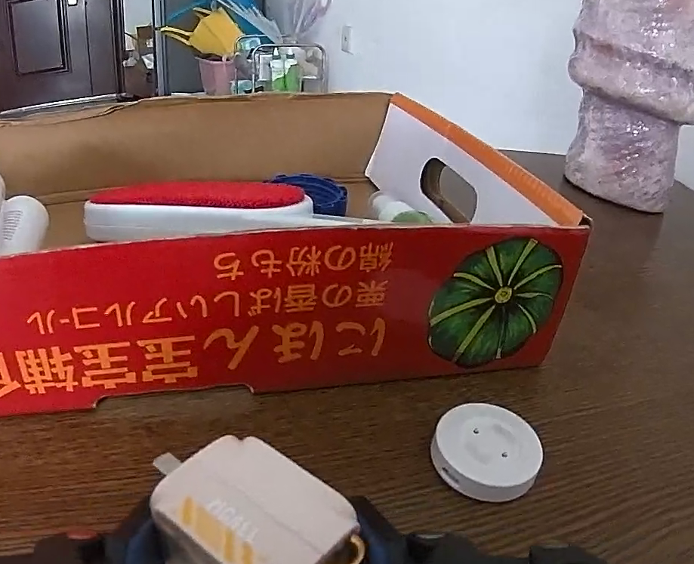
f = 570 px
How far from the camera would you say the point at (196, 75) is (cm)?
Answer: 260.9 cm
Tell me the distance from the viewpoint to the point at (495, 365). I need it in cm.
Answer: 23.3 cm
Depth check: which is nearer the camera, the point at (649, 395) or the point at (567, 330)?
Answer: The point at (649, 395)
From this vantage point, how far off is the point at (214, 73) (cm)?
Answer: 235.5 cm
